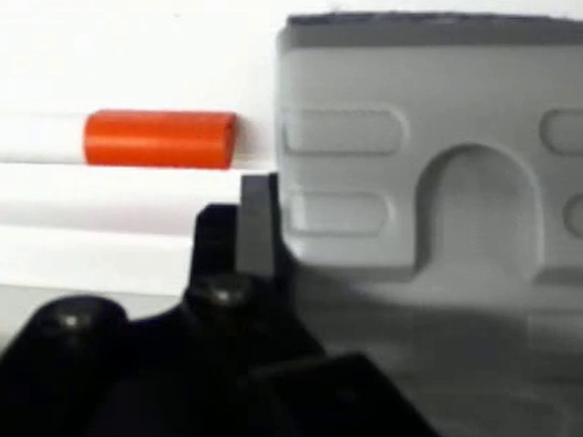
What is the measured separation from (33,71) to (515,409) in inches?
7.01

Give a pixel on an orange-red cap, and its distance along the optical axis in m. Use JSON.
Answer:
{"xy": [158, 138], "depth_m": 0.264}

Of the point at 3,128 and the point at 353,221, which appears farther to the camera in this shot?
the point at 3,128

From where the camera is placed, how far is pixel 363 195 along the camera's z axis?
15.2 cm

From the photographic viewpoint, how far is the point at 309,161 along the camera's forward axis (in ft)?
0.499

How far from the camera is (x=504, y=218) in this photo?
0.154 metres

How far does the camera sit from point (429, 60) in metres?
0.152

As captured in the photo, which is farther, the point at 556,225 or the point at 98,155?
the point at 98,155

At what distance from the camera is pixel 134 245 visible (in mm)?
282

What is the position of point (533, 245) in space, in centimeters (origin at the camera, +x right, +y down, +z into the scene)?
(3.8, 0.4, 15.4)

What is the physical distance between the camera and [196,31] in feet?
0.872

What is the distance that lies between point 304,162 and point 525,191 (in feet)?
0.117

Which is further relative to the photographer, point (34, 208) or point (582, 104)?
point (34, 208)

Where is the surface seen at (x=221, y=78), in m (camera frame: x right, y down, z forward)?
(-0.021, -0.041, 0.270)

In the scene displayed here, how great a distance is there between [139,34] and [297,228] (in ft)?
0.441

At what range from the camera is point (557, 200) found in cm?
15.1

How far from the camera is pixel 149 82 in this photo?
271mm
